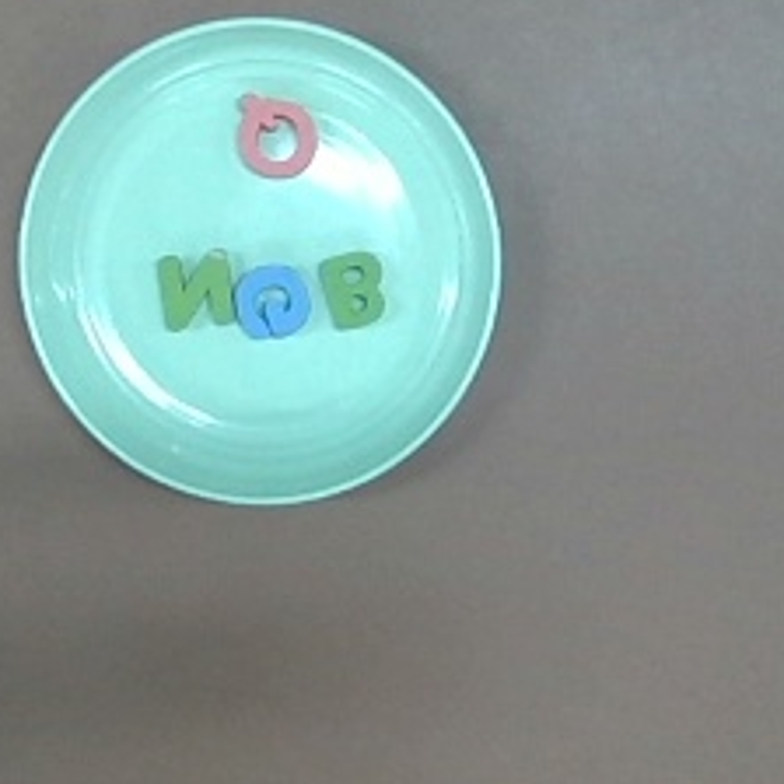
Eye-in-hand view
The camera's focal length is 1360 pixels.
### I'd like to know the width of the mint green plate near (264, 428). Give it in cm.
19.8 centimetres

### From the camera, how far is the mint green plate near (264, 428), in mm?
585 millimetres

